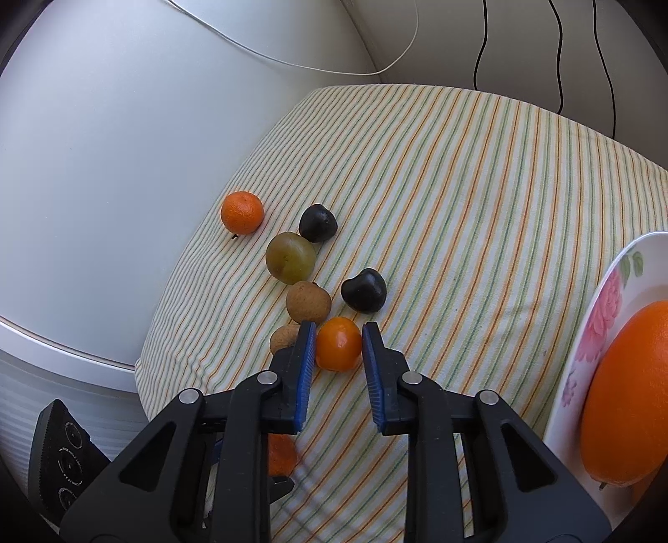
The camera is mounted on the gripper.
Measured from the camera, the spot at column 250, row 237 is 0.218 m away.
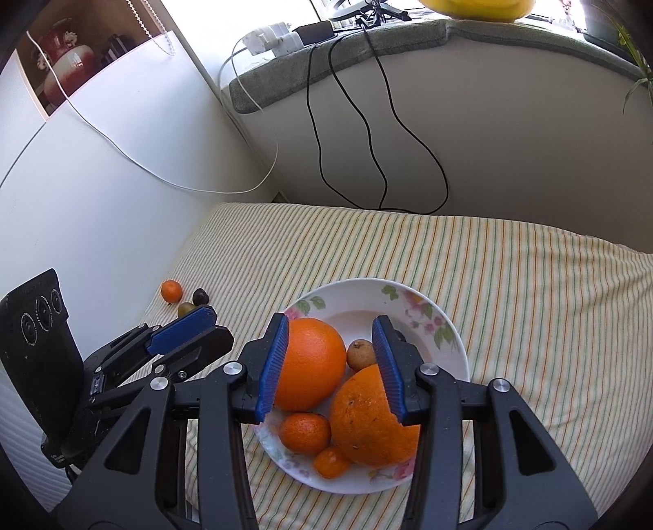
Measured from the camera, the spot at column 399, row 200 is 0.459 m away.
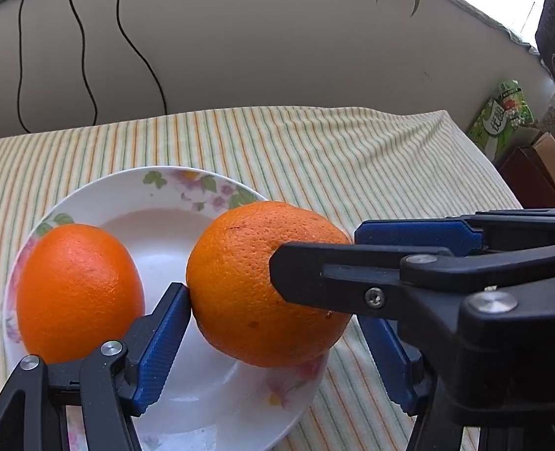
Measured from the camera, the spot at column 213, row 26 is 0.336 m away.
